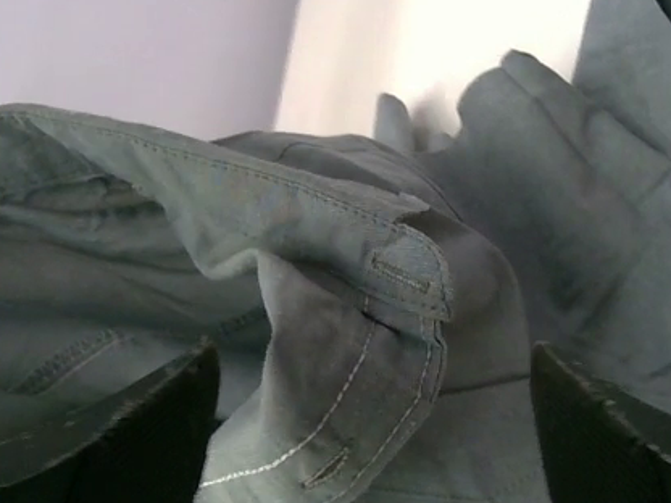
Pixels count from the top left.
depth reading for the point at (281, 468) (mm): 164
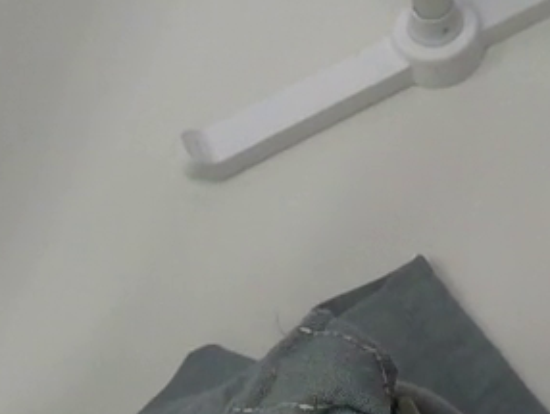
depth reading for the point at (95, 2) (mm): 636
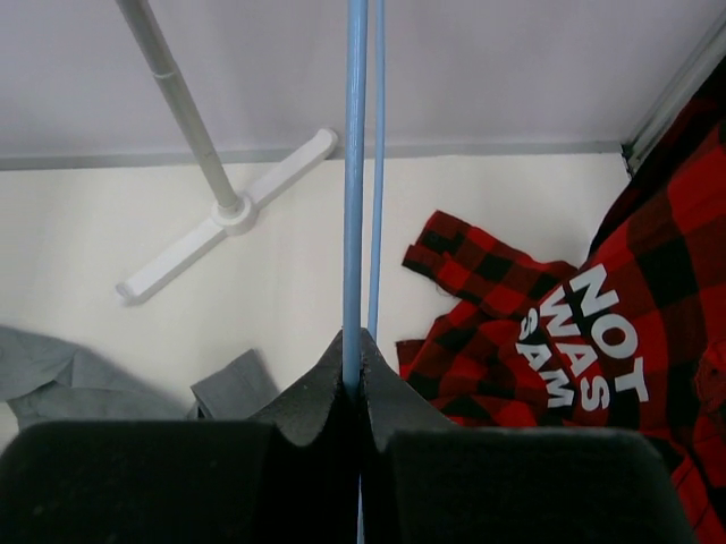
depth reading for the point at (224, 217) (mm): 594
